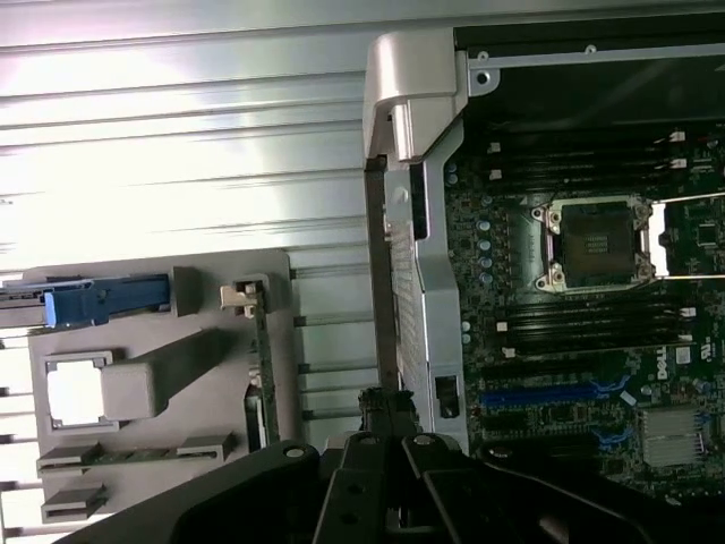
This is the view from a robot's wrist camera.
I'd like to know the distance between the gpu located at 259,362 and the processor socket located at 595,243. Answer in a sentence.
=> As the crow flies, the gpu located at 259,362 to the processor socket located at 595,243 is 0.273 m.
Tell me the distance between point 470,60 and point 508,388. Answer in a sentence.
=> The Euclidean distance from point 470,60 to point 508,388 measures 0.252 m.
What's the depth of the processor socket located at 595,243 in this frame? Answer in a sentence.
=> The processor socket located at 595,243 has a depth from the camera of 0.353 m.
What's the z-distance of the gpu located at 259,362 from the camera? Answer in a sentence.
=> From where the picture was taken, the gpu located at 259,362 is about 0.289 m away.
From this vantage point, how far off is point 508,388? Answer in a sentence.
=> The distance from the camera to point 508,388 is 0.356 m.
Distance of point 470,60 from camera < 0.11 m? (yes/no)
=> no
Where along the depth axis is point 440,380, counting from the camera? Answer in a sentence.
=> The estimated depth of point 440,380 from the camera is 0.206 m.
